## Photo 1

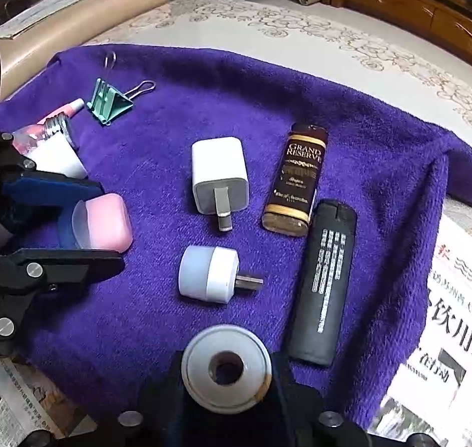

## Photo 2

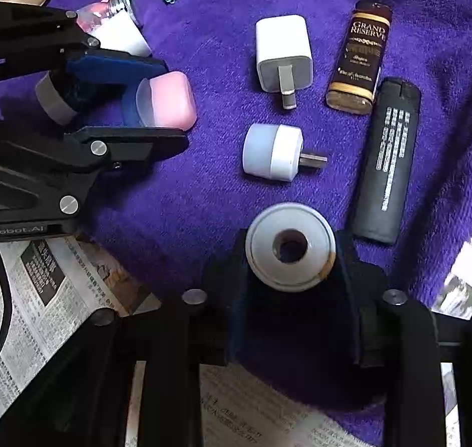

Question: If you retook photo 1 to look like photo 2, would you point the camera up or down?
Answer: down

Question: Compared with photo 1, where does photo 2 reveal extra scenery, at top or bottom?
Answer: bottom

